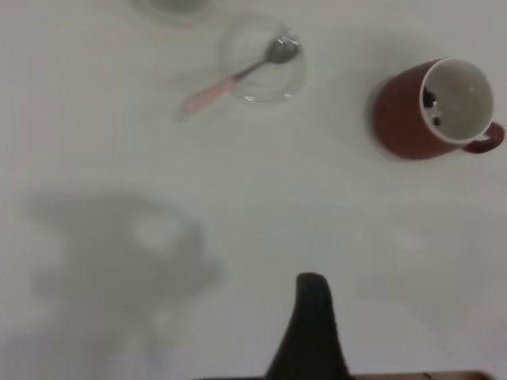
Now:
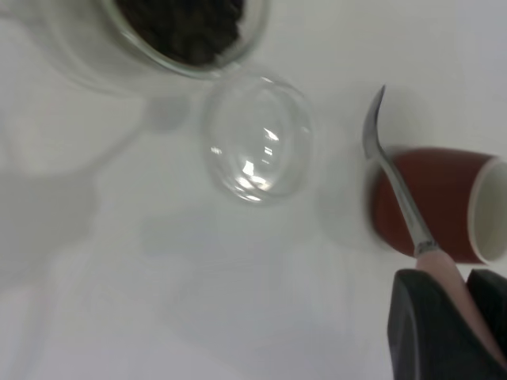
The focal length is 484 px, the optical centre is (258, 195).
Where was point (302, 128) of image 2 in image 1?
[300, 52]
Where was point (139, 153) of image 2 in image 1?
[174, 58]
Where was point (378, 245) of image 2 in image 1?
[379, 150]
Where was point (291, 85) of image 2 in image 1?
[290, 22]
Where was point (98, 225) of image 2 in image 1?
[147, 98]
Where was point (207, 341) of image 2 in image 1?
[220, 189]
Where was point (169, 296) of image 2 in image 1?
[192, 152]
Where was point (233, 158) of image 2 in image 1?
[241, 68]
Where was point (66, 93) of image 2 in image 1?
[131, 21]
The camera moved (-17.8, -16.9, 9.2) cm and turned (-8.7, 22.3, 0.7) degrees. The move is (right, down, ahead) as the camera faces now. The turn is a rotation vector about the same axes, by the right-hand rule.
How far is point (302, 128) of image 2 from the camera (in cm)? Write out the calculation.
Same point in image 1: (300, 52)
Lens distortion: small
Corrected for the turn = (300, 52) rotated by (8.7, -22.3, -0.7) degrees = (101, -41)
Parallax in x = 101 − 302 = -201 px
Pixels from centre = 101 − 258 = -157 px
Depth = (focal length × move right − pixels from centre × move ahead) ÷ parallax = (484 × (-17.8) − (-157) × 9.2) ÷ (-201) = (-8615.2 − (-1444.4)) ÷ (-201) = -7170.8 ÷ (-201) = 35.7 cm
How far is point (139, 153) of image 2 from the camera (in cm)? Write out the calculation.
Same point in image 1: (174, 58)
Lens distortion: small
Corrected for the turn = (174, 58) rotated by (8.7, -22.3, -0.7) degrees = (-63, -56)
Parallax in y = -56 − 153 = -209 px
Pixels from centre = -56 − 195 = -251 px
Depth = (focal length × move down − pixels from centre × move ahead) ÷ parallax = (484 × (-16.9) − (-251) × 9.2) ÷ (-209) = (-8179.6 − (-2309.2)) ÷ (-209) = -5870.4 ÷ (-209) = 28.1 cm
